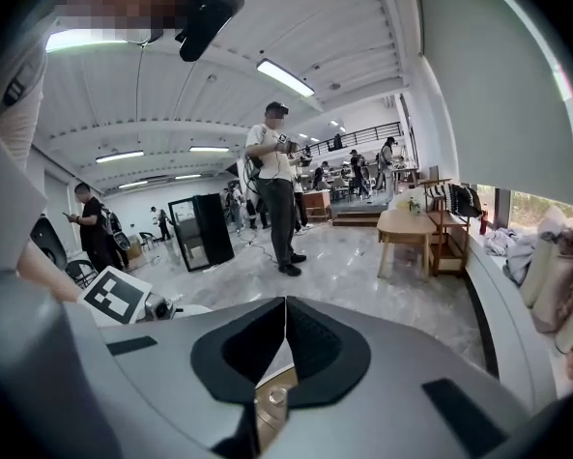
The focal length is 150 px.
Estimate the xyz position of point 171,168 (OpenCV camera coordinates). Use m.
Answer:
(-4.351, -2.260, 4.422)

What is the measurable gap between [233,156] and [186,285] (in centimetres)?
453.2

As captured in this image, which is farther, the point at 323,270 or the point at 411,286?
the point at 323,270

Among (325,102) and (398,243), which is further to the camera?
(325,102)

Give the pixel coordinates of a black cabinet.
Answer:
[202, 234]

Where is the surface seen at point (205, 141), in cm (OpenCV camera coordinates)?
(-244.8, -262.2, 364.0)

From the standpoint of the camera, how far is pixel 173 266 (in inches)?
89.82

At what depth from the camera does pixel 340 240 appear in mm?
2270

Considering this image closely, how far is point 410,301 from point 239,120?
444.3 cm

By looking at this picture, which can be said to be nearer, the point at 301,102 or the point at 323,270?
the point at 323,270

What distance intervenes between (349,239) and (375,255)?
2.241 ft

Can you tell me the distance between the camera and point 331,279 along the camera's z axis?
1.332 m

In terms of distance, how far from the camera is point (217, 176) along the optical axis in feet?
16.378

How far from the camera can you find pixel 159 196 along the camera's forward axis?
437.8 cm

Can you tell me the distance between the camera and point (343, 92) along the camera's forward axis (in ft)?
7.689

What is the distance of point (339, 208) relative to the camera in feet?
11.751

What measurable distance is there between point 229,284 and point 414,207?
2191mm

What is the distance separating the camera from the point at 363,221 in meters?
2.691
